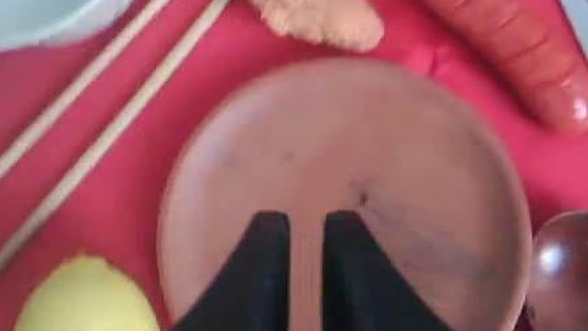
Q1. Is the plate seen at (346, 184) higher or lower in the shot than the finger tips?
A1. higher

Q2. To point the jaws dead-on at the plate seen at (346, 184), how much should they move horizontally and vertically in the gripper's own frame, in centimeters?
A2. right by 1.9, down by 6.8

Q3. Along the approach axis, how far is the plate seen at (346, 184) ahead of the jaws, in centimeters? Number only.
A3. 14.6

